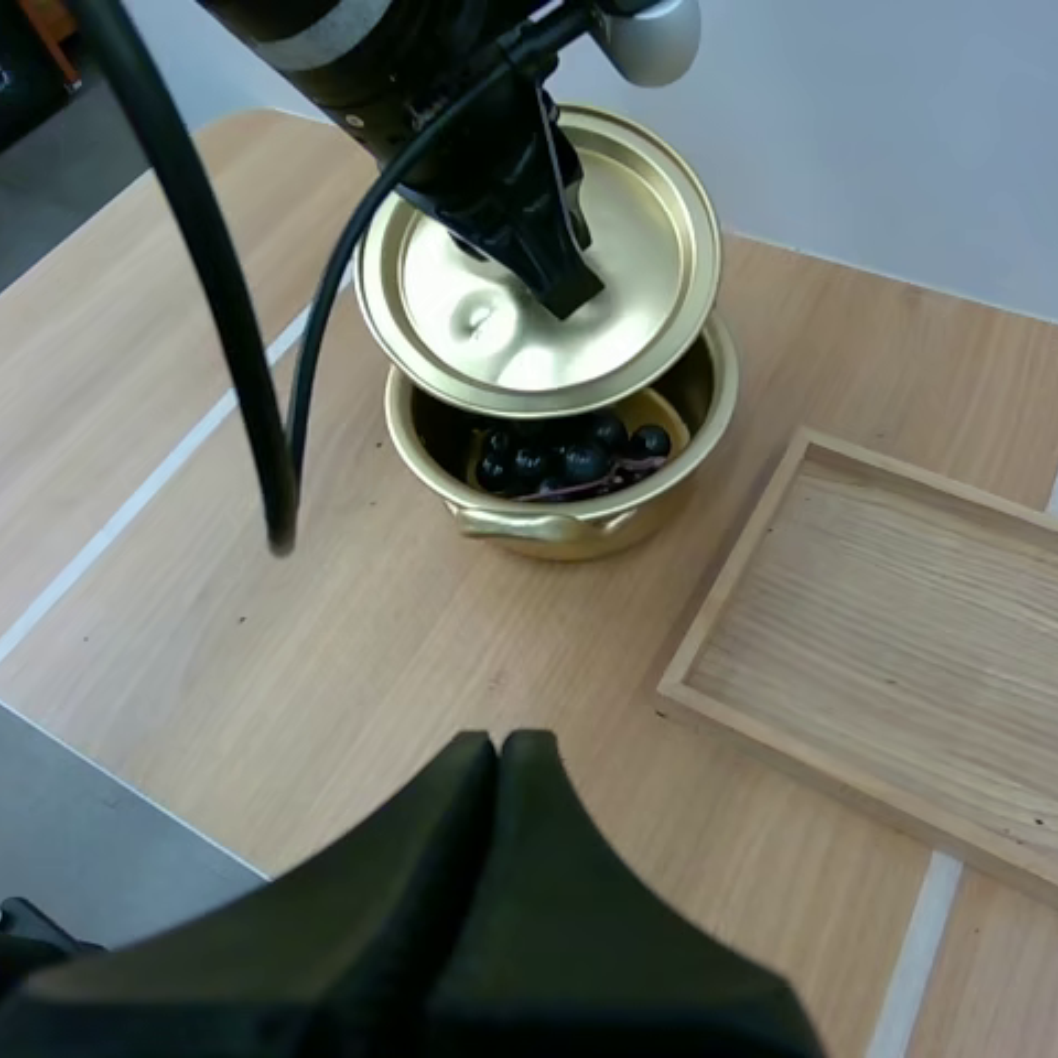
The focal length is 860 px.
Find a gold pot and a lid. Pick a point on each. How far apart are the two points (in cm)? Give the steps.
Gold pot: pixel (428, 430), depth ~ 41.1 cm
Lid: pixel (448, 314), depth ~ 37.6 cm
Gap across the image ~ 5.0 cm
Depth gap = 41.1 - 37.6 = 3.5 cm
Distance = sqrt(gap across the image**2 + depth gap**2) = sqrt(5.0**2 + 3.5**2) = 6.1 cm
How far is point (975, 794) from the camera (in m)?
0.345
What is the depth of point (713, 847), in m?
0.352
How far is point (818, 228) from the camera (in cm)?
51.4
